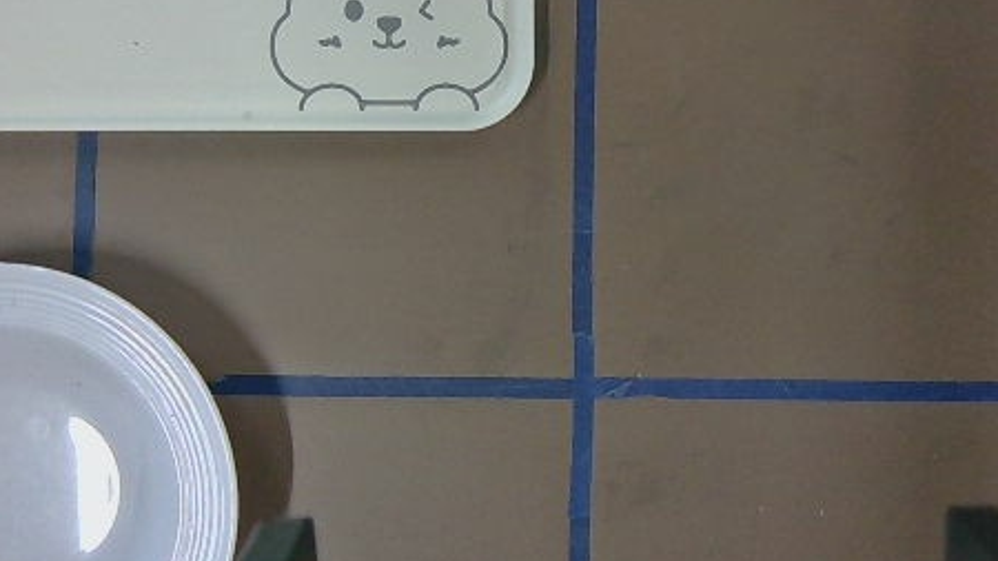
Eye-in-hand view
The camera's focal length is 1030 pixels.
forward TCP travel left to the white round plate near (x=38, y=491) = 32 centimetres
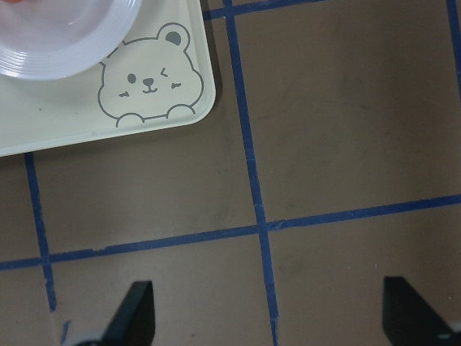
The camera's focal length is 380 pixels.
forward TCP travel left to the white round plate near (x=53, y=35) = 27 centimetres
